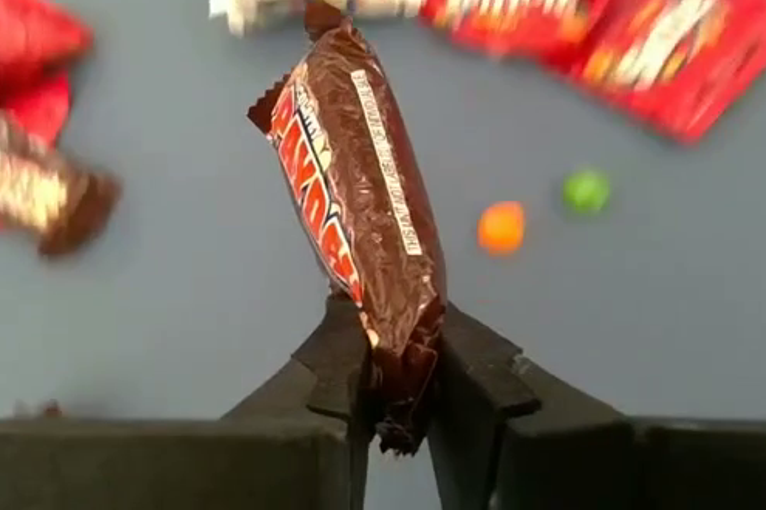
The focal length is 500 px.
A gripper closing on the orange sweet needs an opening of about 15 mm.
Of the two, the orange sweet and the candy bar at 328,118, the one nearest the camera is the candy bar.
